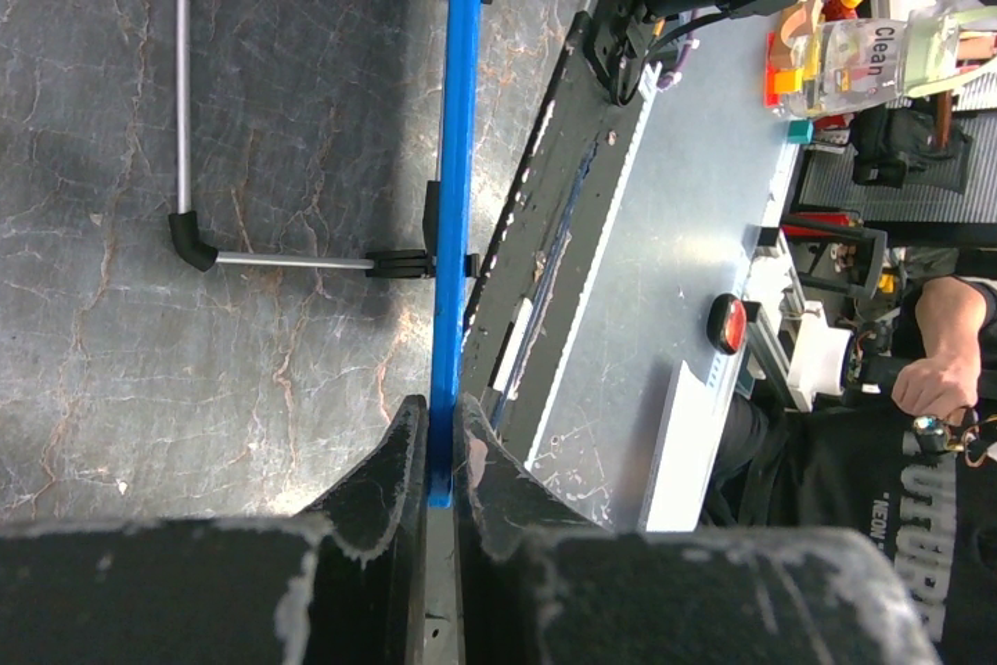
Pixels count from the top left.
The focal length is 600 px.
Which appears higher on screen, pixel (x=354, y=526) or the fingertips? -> The fingertips.
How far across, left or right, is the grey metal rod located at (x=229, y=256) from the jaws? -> 9.1 cm left.
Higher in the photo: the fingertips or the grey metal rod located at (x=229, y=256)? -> The grey metal rod located at (x=229, y=256).
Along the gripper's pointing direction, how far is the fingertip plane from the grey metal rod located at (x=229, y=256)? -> 10.9 cm.
